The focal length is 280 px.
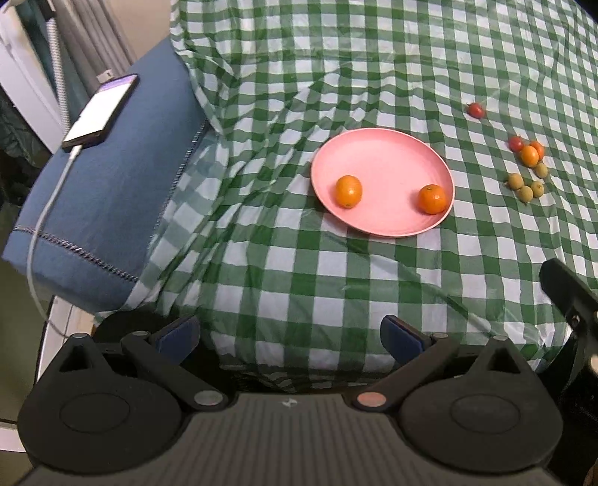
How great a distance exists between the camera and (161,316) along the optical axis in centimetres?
30.4

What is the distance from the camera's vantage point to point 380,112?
43.7cm

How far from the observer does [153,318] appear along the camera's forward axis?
29.4 centimetres

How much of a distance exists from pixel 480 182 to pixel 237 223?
37.2 centimetres

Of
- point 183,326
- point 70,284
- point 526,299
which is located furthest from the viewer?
point 526,299

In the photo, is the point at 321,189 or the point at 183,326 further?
the point at 321,189

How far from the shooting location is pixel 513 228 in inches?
11.90

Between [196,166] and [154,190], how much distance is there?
8.7cm

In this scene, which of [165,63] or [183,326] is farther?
[165,63]

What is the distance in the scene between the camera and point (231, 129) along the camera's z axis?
1.455 ft

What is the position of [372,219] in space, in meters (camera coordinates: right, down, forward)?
(0.102, -0.037, 0.339)

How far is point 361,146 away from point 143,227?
1.078 ft

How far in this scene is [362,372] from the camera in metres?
0.269

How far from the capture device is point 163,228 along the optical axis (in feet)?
1.059

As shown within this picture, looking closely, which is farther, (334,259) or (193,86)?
(193,86)

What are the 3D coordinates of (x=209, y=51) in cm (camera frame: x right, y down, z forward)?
(-15.8, -37.9, 41.7)

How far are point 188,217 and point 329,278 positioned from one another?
19.2 centimetres

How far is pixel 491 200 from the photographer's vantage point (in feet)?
1.088

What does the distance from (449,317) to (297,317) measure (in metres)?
0.173

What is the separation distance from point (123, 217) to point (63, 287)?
0.347 feet

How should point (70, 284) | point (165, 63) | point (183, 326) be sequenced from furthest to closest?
point (165, 63) > point (70, 284) > point (183, 326)

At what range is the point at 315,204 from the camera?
364mm

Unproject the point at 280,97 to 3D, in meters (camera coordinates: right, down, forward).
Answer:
(-0.022, -0.295, 0.482)
